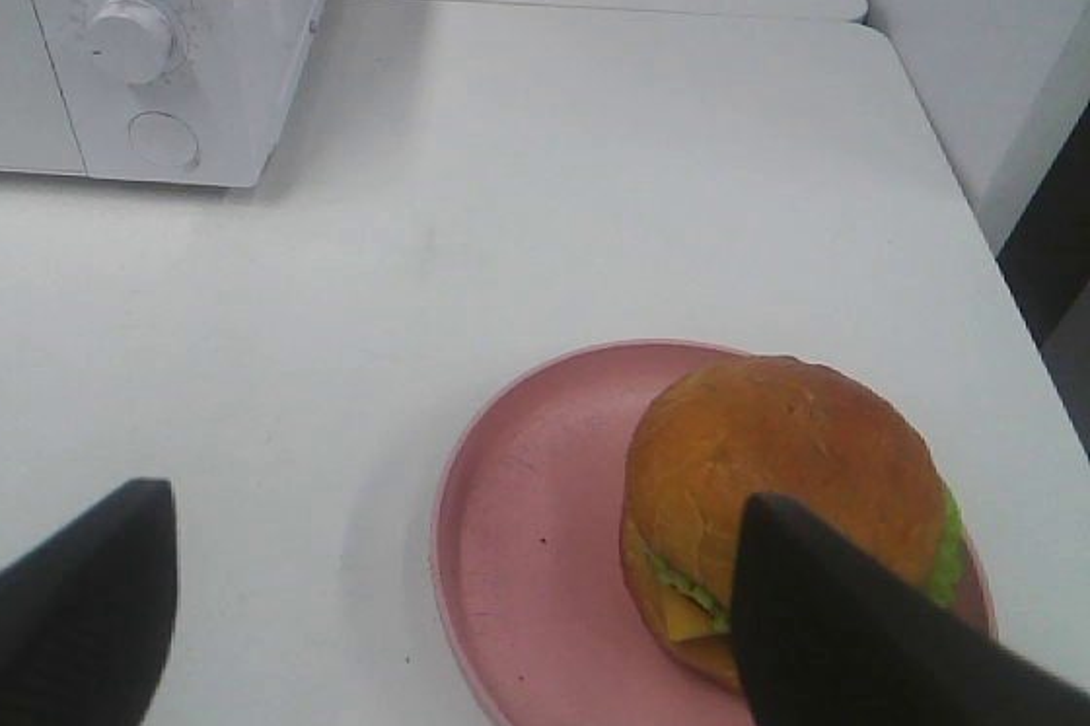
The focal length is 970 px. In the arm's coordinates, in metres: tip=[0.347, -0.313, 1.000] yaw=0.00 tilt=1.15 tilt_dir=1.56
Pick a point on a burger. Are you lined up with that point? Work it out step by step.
Burger: at (783, 433)
Where the gripper would land if it went straight down: below the image
Offset right in the image ≈ 0.109 m
Offset up in the image ≈ 0.125 m
Image right, in the arm's axes = (cos(yaw), sin(yaw)) = (cos(0.00), sin(0.00)) = (1.000, 0.000)
Image up, in the arm's axes = (-sin(yaw), cos(yaw)) = (0.000, 1.000)
Move = offset right × image right + offset up × image up = 0.109 × (1.000, 0.000) + 0.125 × (0.000, 1.000) = (0.109, 0.125) m
New position = tip + move = (0.347, -0.313) + (0.109, 0.125) = (0.456, -0.188) m
Distance to move = √(0.109² + 0.125²) = 0.166 m
Lined up (within 0.02 m)? 0.166 ≥ 0.02, so no
